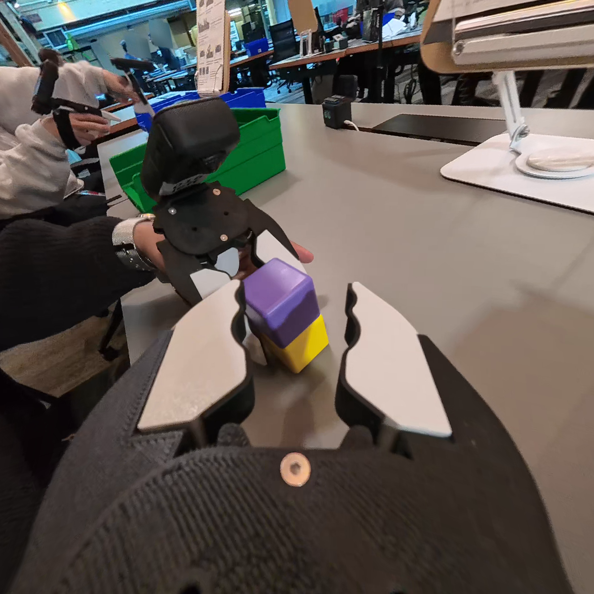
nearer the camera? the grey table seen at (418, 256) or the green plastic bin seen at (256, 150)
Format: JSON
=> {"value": "grey table"}
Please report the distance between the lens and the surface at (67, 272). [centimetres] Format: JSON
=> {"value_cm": 25.3}
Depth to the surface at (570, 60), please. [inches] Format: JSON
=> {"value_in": 8.4}
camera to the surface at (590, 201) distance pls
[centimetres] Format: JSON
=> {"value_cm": 26.3}
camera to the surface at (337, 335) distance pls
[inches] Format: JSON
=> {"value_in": 8.9}
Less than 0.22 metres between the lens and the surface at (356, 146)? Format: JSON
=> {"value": false}
